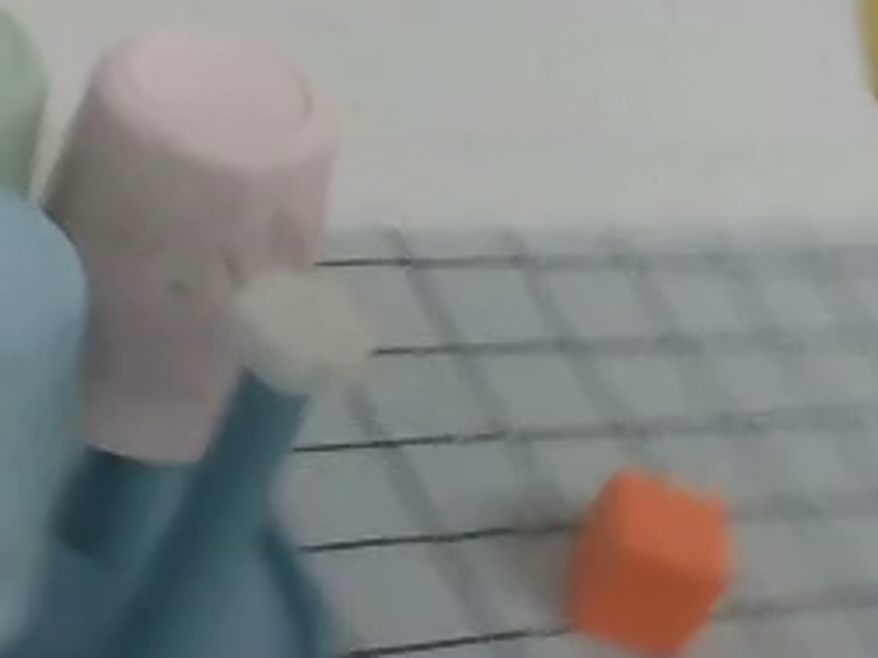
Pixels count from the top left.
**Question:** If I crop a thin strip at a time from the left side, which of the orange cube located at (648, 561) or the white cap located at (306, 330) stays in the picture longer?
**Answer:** the orange cube

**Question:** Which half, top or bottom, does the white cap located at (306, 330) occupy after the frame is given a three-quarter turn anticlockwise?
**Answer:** top

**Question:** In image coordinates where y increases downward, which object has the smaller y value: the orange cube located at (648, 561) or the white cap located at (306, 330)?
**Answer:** the white cap

